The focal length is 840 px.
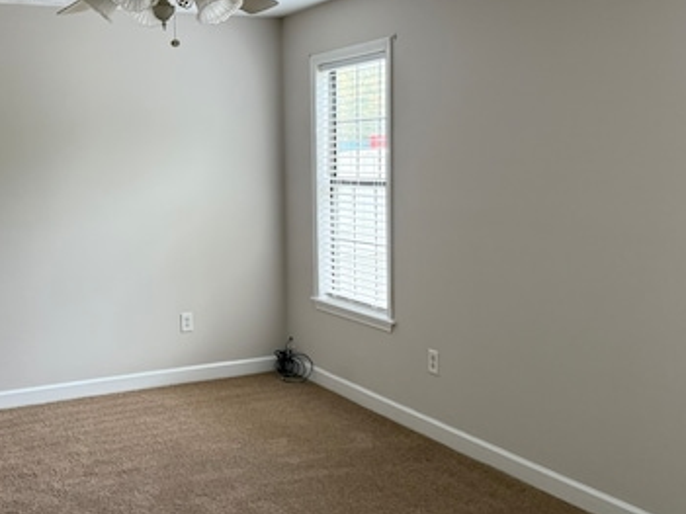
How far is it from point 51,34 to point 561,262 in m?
3.09

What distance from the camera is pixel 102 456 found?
4057 mm

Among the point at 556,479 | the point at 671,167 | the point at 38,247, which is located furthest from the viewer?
the point at 38,247

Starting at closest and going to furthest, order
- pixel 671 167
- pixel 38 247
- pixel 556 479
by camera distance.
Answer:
pixel 671 167, pixel 556 479, pixel 38 247

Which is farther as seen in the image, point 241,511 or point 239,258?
point 239,258

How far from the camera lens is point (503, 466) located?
13.1 feet

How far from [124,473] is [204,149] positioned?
2.24 metres

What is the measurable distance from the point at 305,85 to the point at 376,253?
3.95ft

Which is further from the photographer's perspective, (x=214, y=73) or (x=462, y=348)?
(x=214, y=73)

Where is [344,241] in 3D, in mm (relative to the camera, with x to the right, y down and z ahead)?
(4, -95, 5138)

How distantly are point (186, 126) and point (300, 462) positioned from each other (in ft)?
7.51

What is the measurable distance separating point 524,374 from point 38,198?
9.39ft

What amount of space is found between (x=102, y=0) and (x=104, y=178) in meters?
2.49

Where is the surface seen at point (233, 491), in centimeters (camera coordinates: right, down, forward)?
(-48, 103, 367)

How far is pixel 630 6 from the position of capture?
3.24 m

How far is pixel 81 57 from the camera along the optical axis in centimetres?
481

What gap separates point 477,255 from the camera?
13.4 ft

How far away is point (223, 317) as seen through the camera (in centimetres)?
549

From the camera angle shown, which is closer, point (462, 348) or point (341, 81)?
point (462, 348)

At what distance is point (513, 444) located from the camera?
396 centimetres

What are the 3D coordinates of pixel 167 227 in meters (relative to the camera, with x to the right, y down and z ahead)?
(-1.11, -0.19, 5.22)

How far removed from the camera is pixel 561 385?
3.69 m

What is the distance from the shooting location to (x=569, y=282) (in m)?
3.60
